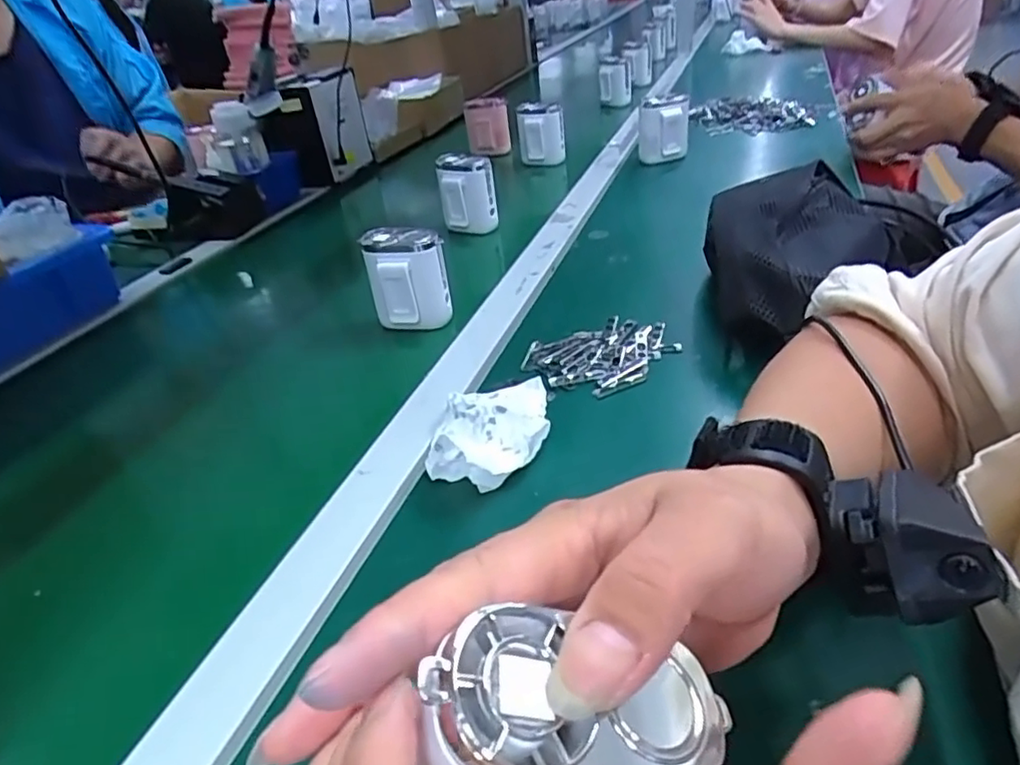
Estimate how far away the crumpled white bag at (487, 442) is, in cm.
42.3
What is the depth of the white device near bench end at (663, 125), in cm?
88.2
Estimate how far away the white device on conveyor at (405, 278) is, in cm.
55.9
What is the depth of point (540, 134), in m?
0.94
